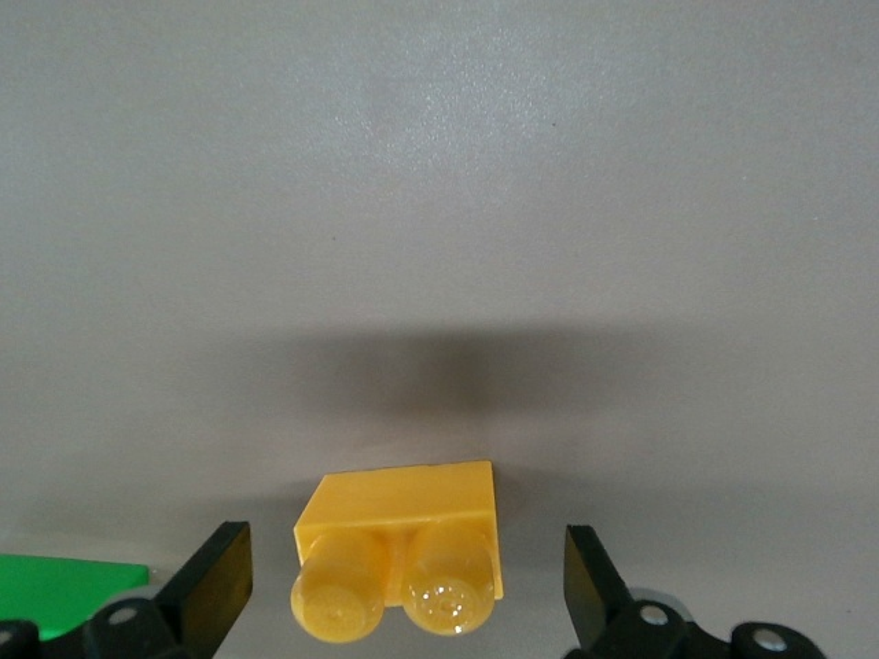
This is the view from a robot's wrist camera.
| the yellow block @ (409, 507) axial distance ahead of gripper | 7 mm. |
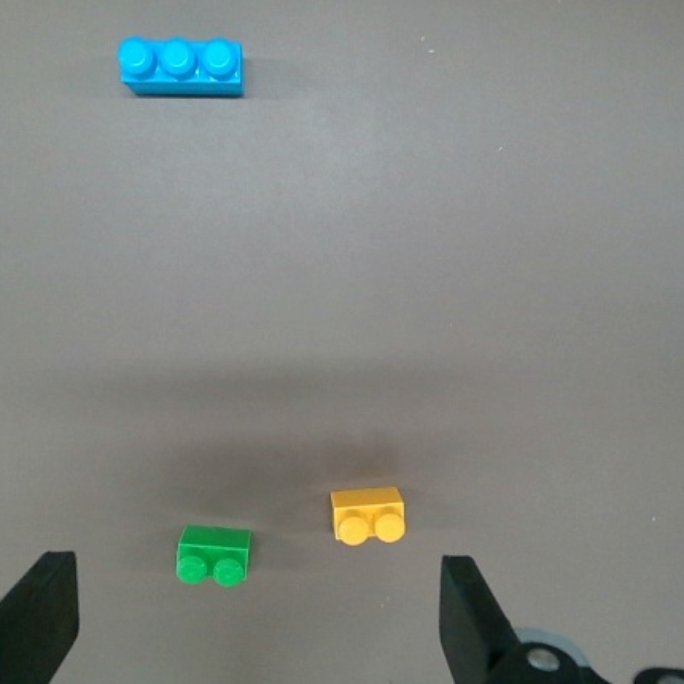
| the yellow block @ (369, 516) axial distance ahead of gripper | 368 mm. |
